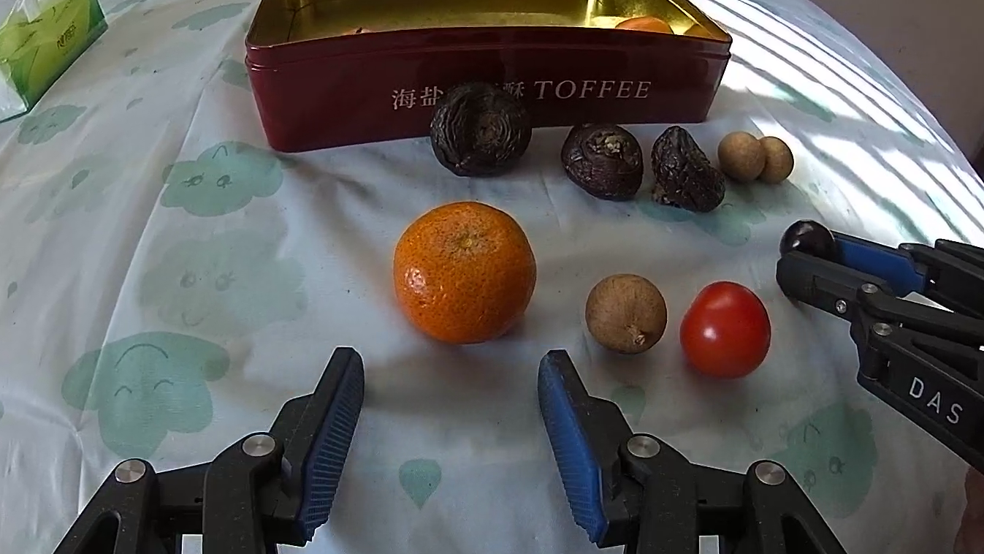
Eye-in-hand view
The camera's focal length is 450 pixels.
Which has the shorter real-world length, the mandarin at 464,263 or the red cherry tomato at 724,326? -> the red cherry tomato
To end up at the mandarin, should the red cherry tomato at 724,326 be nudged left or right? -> left
